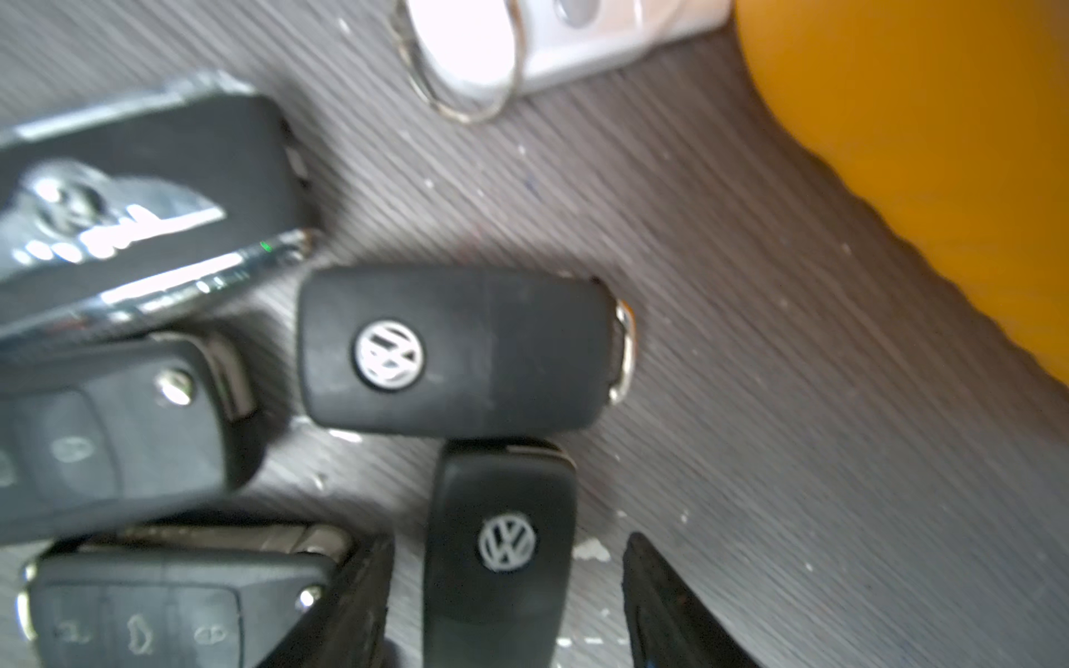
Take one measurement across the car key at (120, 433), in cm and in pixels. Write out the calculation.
Real span ≈ 3.1 cm
Edges: (105, 344), (135, 521)
Apparent span = √((135 − 105)² + (521 − 344)²) = 180 px
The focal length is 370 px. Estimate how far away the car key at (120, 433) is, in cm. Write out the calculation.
Depth = focal length × real span ÷ apparent span = 370 × 3.1 ÷ 180 = 6.4 cm
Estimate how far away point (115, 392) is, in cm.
6.7
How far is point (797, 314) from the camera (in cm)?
9.2
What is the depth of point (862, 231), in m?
0.089
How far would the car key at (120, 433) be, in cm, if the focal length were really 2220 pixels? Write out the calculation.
Depth = focal length × real span ÷ apparent span = 2220 × 3.1 ÷ 180 = 38.2 cm
